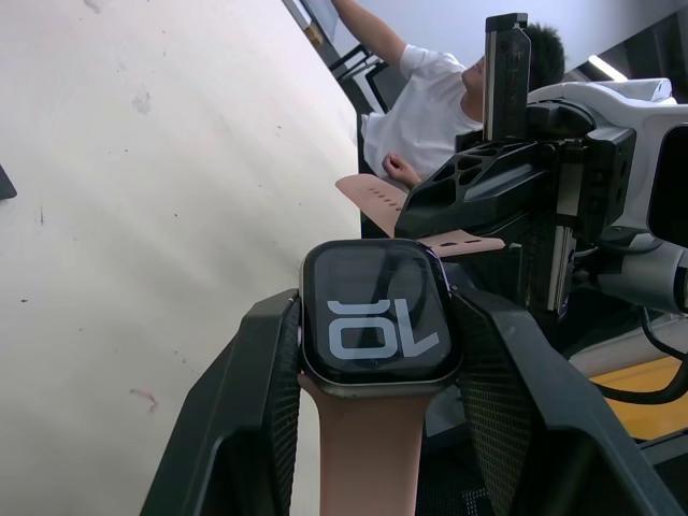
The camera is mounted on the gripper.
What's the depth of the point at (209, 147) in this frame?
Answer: 24.1 cm
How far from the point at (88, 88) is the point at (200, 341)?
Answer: 12.0 cm
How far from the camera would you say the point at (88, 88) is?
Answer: 18.1 cm
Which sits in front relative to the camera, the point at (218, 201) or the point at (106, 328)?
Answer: the point at (106, 328)
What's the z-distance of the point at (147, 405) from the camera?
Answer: 13.8 cm
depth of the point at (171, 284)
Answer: 17.1 cm
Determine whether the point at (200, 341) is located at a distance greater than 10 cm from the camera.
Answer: yes
